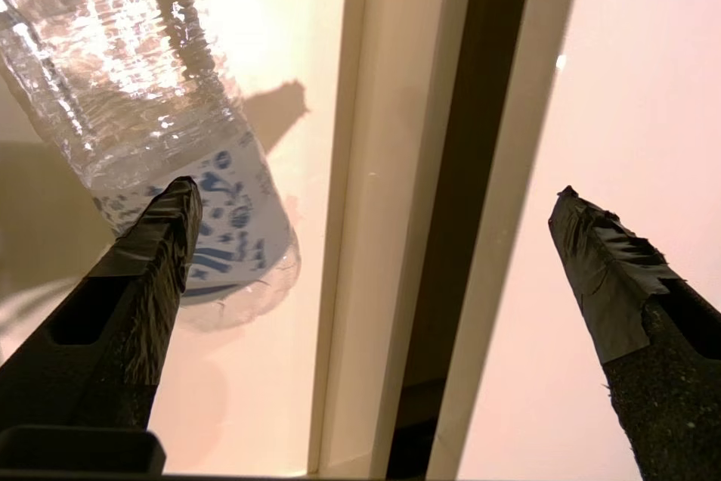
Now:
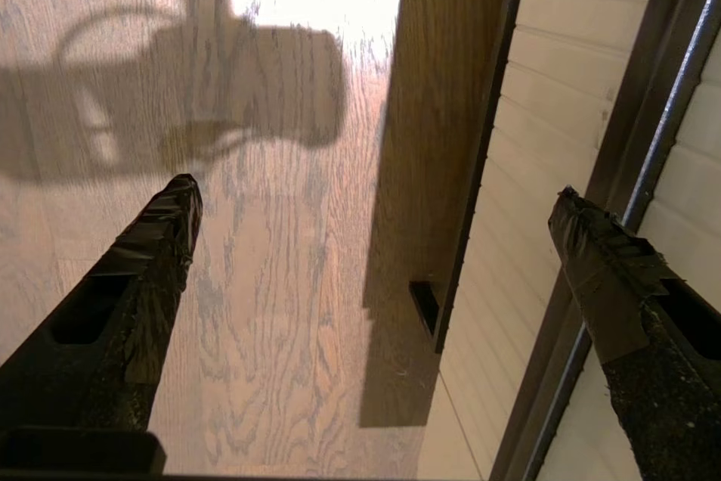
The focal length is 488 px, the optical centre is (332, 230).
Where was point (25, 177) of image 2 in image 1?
out of view
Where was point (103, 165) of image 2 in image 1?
out of view
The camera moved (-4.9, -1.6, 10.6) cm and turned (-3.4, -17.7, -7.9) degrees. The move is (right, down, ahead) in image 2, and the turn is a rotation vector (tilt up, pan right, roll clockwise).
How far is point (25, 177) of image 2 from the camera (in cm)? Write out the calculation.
Same point in image 1: out of view, so can't triangulate
Estimated depth ≈ 42.8 cm
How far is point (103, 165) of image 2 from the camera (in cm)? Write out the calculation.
Same point in image 1: out of view, so can't triangulate
Estimated depth ≈ 43.1 cm
